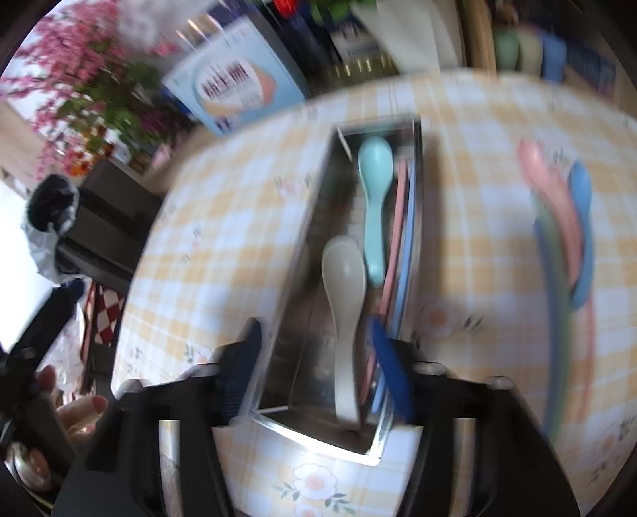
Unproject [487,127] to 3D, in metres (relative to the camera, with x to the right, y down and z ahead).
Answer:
(0.202, -0.159, 0.200)

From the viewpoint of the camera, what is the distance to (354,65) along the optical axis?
43.9 centimetres

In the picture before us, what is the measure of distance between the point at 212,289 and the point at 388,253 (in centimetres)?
20.6

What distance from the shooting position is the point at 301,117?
362 millimetres

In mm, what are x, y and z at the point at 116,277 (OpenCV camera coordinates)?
(-592, 40, 558)

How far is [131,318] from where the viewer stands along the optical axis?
0.362m

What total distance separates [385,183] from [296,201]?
0.107 m

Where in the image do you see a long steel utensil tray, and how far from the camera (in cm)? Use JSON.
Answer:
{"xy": [302, 255], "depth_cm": 19.2}

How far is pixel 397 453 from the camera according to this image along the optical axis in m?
0.131

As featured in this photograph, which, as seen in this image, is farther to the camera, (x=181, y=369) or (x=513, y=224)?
(x=181, y=369)

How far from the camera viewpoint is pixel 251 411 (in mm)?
149

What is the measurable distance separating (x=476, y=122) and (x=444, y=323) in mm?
240

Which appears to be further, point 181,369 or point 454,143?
point 181,369

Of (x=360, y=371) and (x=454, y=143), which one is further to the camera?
(x=454, y=143)

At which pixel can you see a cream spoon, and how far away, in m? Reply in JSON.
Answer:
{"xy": [344, 279], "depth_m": 0.191}

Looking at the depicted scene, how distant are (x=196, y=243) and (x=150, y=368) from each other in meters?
0.206

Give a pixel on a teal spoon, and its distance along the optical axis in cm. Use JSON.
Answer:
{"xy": [375, 179], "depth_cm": 22.1}

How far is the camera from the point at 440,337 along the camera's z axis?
0.507 feet

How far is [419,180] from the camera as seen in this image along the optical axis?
0.169 metres

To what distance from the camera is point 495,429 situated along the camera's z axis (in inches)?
1.68
